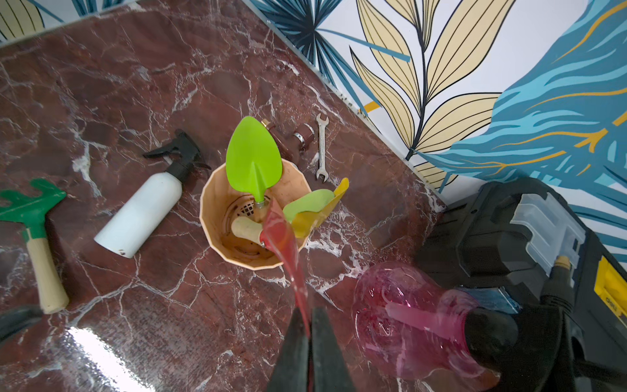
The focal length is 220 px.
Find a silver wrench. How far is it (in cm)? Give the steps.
Location: (321, 147)
Edge pixels: (322, 119), (322, 179)
Size in pixels = 179 - 119 = 60 px
Physical size ≈ 12.8 cm
Depth = focal length × physical size / size in pixels = 220 × 12.8 / 60 = 46.9 cm
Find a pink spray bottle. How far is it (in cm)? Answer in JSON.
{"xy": [407, 318], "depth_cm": 29.5}
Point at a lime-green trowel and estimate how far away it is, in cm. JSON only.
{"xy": [253, 159], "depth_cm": 28.0}
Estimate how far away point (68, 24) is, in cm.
38.9
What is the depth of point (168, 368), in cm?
29.2
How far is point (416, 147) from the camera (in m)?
0.52
